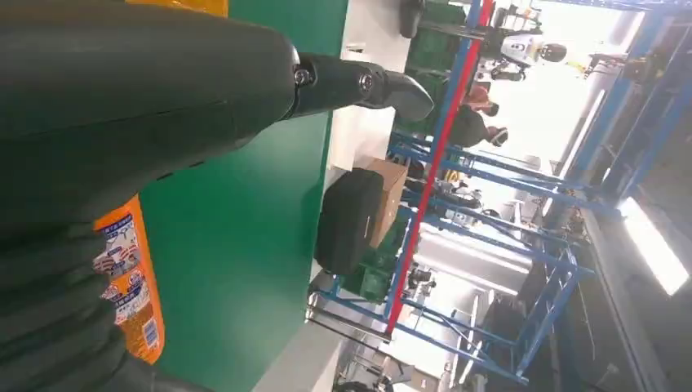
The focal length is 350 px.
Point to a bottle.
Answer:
(131, 286)

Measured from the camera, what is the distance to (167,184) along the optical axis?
1.248 feet

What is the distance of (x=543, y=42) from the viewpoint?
318.0 centimetres

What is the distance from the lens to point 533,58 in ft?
10.526
